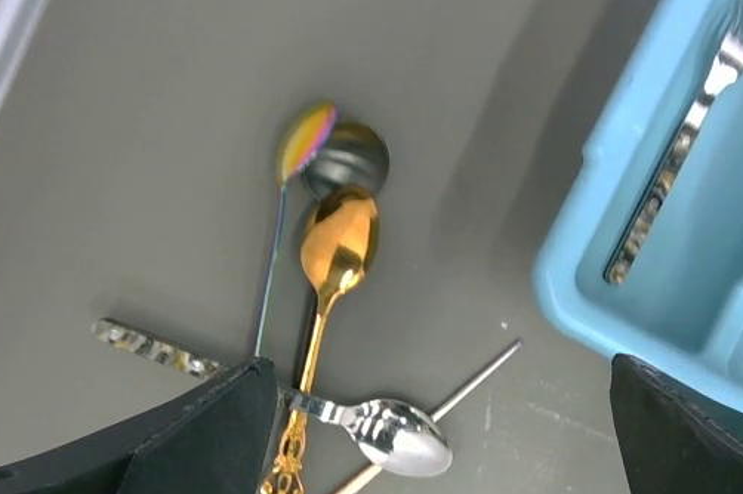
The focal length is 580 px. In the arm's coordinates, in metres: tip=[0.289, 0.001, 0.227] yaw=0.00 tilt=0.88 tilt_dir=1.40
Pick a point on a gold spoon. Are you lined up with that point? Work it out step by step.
Gold spoon: pixel (338, 249)
Spot straight below the gripper: (375, 325)
Offset right in the image ≈ -0.023 m
Offset up in the image ≈ 0.045 m
Image right, in the arm's axes = (cos(yaw), sin(yaw)) = (cos(0.00), sin(0.00)) = (1.000, 0.000)
Image up, in the arm's axes = (-sin(yaw), cos(yaw)) = (0.000, 1.000)
Move = offset right × image right + offset up × image up = -0.023 × (1.000, 0.000) + 0.045 × (0.000, 1.000) = (-0.023, 0.045) m
Target = tip + move = (0.289, 0.001) + (-0.023, 0.045) = (0.266, 0.046) m
Length of the move = √((-0.023)² + 0.045²) = 0.051 m
Lined up (within 0.02 m)? 0.051 ≥ 0.02, so no
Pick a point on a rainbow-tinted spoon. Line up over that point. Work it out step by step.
Rainbow-tinted spoon: pixel (313, 124)
Spot straight below the gripper: (375, 325)
Offset right in the image ≈ -0.037 m
Offset up in the image ≈ 0.113 m
Image right, in the arm's axes = (cos(yaw), sin(yaw)) = (cos(0.00), sin(0.00)) = (1.000, 0.000)
Image up, in the arm's axes = (-sin(yaw), cos(yaw)) = (0.000, 1.000)
Move = offset right × image right + offset up × image up = -0.037 × (1.000, 0.000) + 0.113 × (0.000, 1.000) = (-0.037, 0.113) m
Target = tip + move = (0.289, 0.001) + (-0.037, 0.113) = (0.252, 0.114) m
Length of the move = √((-0.037)² + 0.113²) = 0.119 m
Lined up before moving (within 0.02 m)? 0.119 ≥ 0.02, so no
